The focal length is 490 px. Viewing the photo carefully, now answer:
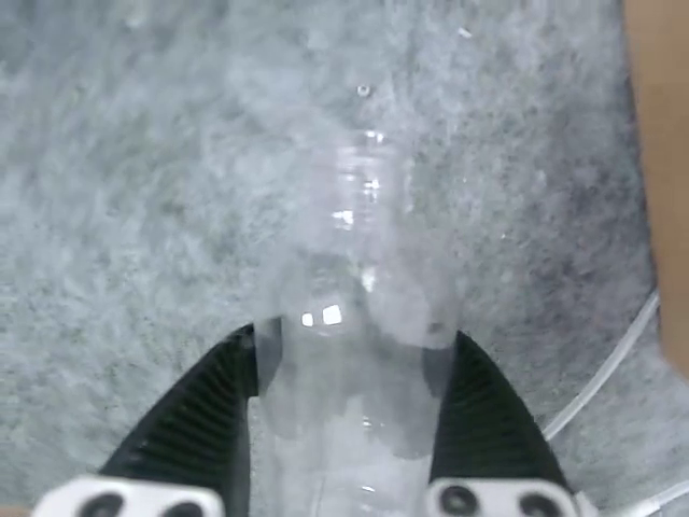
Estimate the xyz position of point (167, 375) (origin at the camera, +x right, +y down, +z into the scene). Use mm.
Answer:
(-49, 33, 138)

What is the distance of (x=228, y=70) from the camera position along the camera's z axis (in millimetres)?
110

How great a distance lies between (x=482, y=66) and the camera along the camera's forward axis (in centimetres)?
11.4

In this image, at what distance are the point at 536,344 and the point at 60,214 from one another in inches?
5.22

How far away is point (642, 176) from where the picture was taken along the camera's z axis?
0.417 ft

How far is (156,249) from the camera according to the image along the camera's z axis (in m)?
0.124

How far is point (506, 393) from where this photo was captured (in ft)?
0.336

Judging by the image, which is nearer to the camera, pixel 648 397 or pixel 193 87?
pixel 193 87

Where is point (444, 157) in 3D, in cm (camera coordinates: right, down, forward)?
(2.6, -2.5, 12.2)

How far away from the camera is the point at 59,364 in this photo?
0.134 m

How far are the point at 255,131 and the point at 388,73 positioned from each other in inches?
1.33

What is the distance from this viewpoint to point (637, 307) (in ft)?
0.464

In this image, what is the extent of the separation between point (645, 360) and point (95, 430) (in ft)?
0.540

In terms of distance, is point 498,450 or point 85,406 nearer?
point 498,450

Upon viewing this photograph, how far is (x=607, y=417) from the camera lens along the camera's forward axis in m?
0.155

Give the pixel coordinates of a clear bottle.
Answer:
(361, 324)

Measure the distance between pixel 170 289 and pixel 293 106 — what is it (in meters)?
0.057
